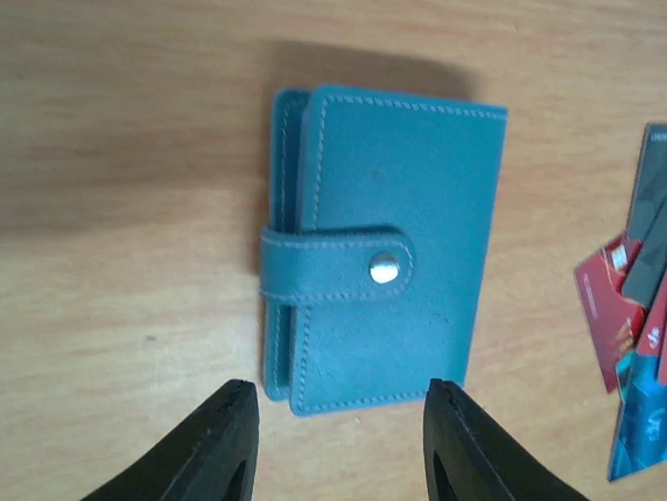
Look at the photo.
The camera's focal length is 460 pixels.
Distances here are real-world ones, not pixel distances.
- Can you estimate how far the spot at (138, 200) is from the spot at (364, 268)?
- 69 mm
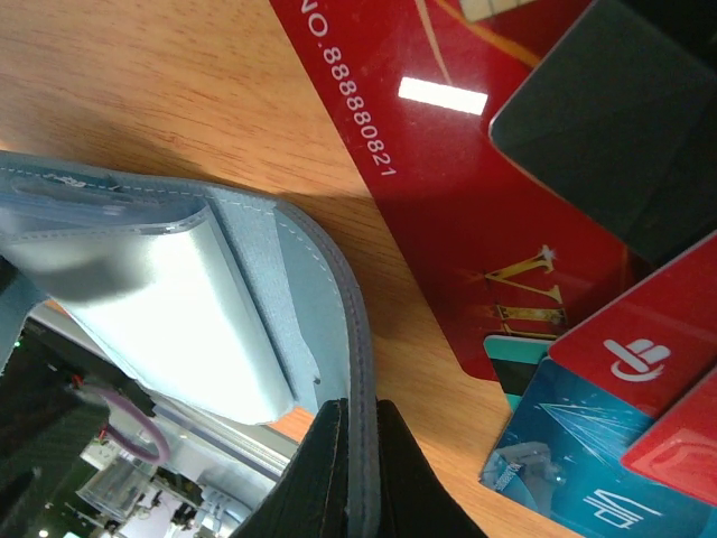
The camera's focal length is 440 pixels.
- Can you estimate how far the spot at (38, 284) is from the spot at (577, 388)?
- 127 mm
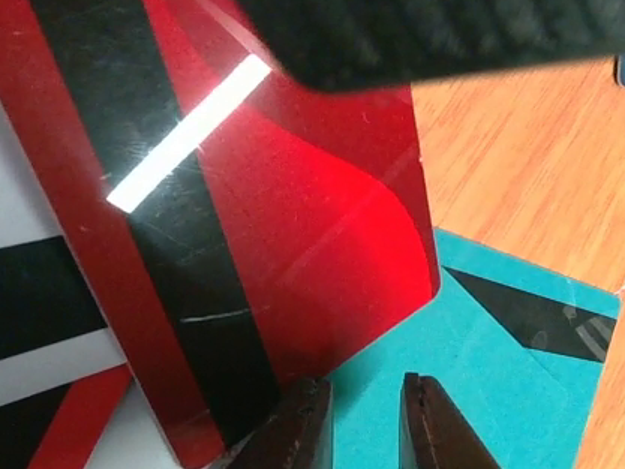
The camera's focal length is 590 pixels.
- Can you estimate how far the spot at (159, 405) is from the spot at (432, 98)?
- 67 mm
